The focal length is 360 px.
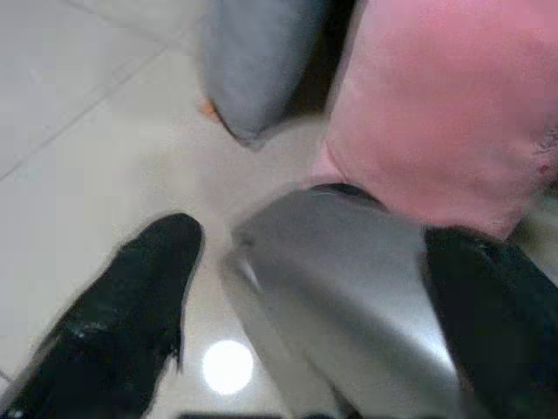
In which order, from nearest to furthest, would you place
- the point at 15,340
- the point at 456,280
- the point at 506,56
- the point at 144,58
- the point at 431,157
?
1. the point at 456,280
2. the point at 506,56
3. the point at 431,157
4. the point at 15,340
5. the point at 144,58

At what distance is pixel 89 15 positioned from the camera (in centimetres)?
81.2

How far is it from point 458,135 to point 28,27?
0.929m

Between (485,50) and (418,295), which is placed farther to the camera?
(485,50)

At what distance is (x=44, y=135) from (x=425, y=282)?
0.701m

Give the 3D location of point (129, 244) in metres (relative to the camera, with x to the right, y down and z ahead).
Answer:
(-0.032, 0.008, 0.074)

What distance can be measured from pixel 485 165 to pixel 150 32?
74.6 centimetres

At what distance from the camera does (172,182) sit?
0.569 metres

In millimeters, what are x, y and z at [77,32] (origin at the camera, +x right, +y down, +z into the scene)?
(-459, -385, 782)

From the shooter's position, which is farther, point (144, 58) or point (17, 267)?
point (144, 58)

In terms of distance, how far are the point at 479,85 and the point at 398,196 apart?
0.137m

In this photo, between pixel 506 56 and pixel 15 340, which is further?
pixel 15 340

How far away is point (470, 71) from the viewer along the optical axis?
0.296 m

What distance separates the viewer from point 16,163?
581 mm

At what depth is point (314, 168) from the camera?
515 mm

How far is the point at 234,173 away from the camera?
576 millimetres

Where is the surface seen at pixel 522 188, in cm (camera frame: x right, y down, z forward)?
(22.1, -1.7, 33.0)

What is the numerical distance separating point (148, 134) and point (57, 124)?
169mm

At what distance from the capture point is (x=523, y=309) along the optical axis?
0.219 ft

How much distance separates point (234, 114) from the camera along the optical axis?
563 millimetres

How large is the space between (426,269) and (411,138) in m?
0.284

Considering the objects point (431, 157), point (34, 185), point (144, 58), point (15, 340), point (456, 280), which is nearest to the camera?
point (456, 280)

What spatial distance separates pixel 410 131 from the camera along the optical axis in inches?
13.72
